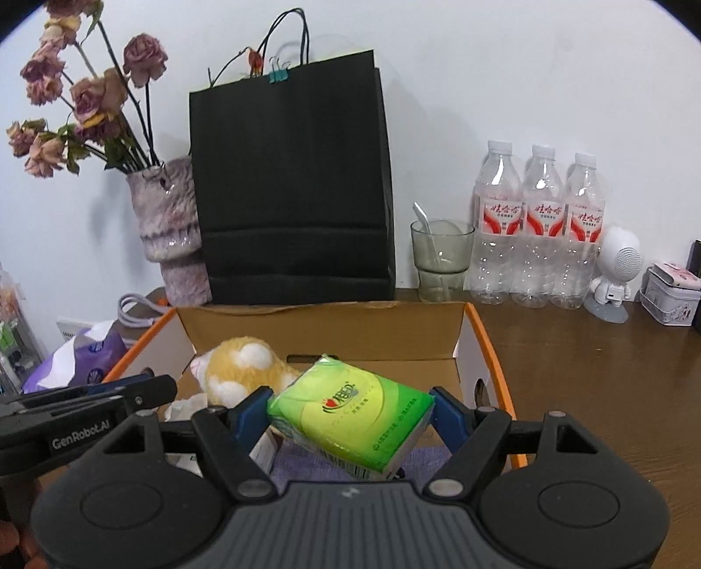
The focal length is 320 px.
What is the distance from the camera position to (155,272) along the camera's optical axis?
61.9 cm

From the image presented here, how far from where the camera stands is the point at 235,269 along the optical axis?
1.379 feet

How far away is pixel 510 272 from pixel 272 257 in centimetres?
32.1

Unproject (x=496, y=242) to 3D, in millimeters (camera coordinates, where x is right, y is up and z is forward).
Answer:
(189, 96, 387)

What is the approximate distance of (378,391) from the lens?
0.13 metres

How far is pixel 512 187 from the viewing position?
35.1cm

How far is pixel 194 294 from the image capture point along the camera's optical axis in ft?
1.58

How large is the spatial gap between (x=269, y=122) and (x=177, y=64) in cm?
29.6

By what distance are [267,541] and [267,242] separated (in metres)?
0.39

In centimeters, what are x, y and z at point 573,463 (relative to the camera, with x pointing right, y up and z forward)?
(5.0, -3.3, 5.5)

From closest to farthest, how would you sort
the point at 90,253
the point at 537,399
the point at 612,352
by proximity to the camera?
the point at 537,399 < the point at 612,352 < the point at 90,253

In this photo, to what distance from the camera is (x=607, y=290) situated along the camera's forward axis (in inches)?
14.60

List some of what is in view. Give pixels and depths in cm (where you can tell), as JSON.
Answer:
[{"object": "white figurine", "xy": [615, 271], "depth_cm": 34.6}, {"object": "orange-rimmed cardboard box", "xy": [491, 350], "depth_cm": 23.4}, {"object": "green tissue pack", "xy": [355, 402], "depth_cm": 12.7}, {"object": "tin", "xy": [670, 297]}, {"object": "yellow-and-white plush toy", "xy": [245, 372], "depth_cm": 21.4}, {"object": "glass", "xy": [440, 258]}]

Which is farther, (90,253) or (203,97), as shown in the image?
(90,253)

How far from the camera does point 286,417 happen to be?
121 mm

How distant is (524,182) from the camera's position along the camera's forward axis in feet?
1.18

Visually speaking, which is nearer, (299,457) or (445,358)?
(299,457)

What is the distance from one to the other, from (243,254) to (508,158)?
36.7cm
